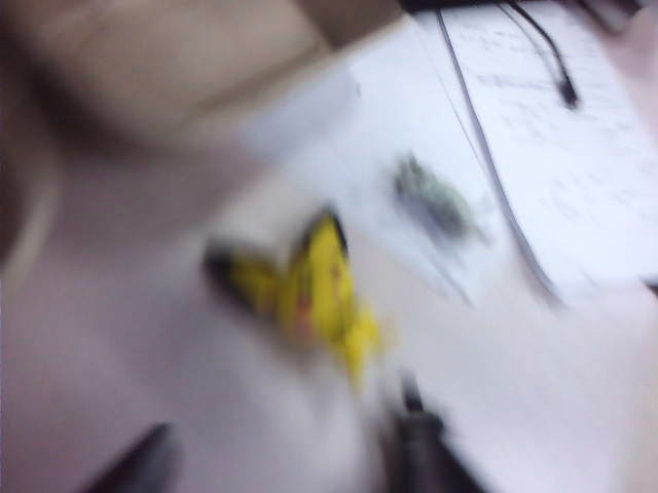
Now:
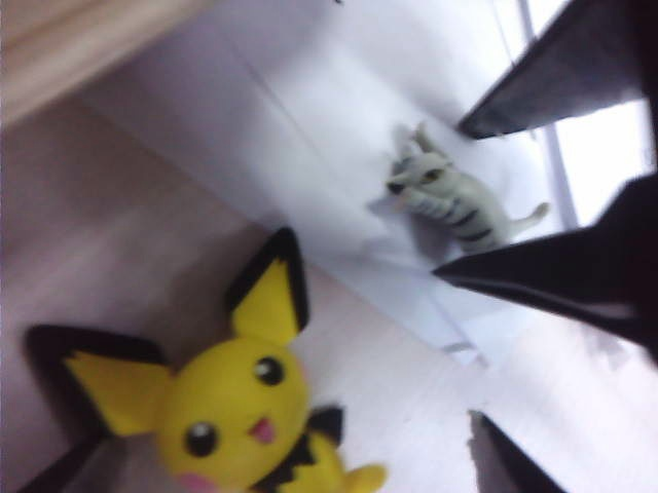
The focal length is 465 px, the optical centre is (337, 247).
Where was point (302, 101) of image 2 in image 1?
[347, 144]
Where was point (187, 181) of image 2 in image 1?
[294, 179]
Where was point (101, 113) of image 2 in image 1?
[254, 145]
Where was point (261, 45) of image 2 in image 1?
[325, 117]
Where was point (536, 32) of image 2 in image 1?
[476, 112]
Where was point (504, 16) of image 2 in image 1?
[455, 104]
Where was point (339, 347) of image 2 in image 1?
[377, 270]
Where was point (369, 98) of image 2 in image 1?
[382, 144]
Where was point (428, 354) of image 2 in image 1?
[428, 281]
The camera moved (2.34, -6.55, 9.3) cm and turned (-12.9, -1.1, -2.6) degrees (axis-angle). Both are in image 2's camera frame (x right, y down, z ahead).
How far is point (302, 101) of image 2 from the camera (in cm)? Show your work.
Match in image 1: (347, 144)
Lens distortion: small
With the camera's turn undone = (347, 144) rotated by (12.9, 1.1, 2.6) degrees = (365, 27)
Shift in y = 27 - 101 = -74 px
Pixels from centre = 27 - 247 = -220 px
Depth = (focal length × move down - pixels from centre × move ahead) / shift = (465 × (-6.55) - (-220) × 9.3) / (-74) = (-3045.75 - (-2046)) / (-74) = -999.75 / (-74) = 13.5 cm
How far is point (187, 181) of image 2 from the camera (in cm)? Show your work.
Match in image 1: (294, 179)
Lens distortion: small
With the camera's turn undone = (294, 179) rotated by (12.9, 1.1, 2.6) degrees = (306, 65)
Shift in x = 306 - 187 = 119 px
Pixels from centre = 306 - 337 = -31 px
Depth = (focal length × move right - pixels from centre × move ahead) / shift = (465 × 2.34 - (-31) × 9.3) / 119 = (1088.1 - (-288.3)) / 119 = 1376.4 / 119 = 11.6 cm
